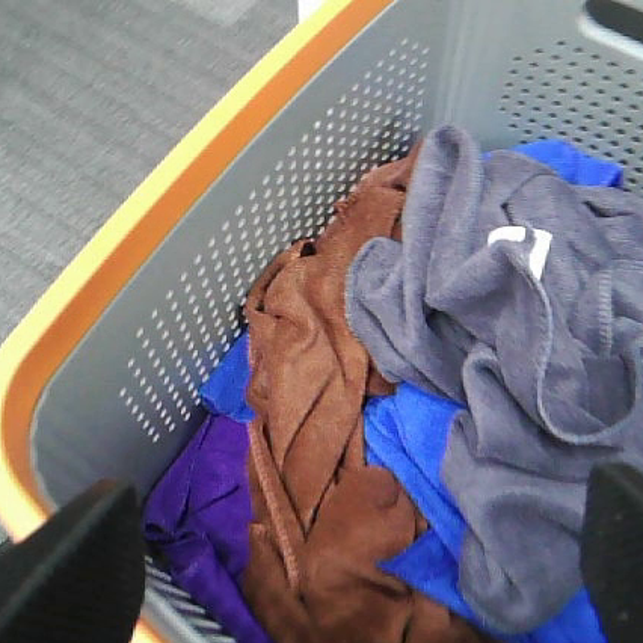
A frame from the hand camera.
Query: Exercise: find the lateral displacement from the fingertips to the perforated grey basket seen at (329, 168). Answer in a sentence.
Result: To be in line with the perforated grey basket seen at (329, 168), the fingertips should slide 0.4 in to the left.
Query: Along the gripper's axis, how far is the perforated grey basket seen at (329, 168) ahead of the jaws? Answer in a sentence.
Result: The gripper's remaining advance to be level with the perforated grey basket seen at (329, 168) is 12.1 in.
Query: From the gripper's perspective, how far above or below its aim is the perforated grey basket seen at (329, 168)? Answer in a sentence.
Result: The up/down offset of the perforated grey basket seen at (329, 168) from the tool axis, in the gripper frame, is 0.4 in up.
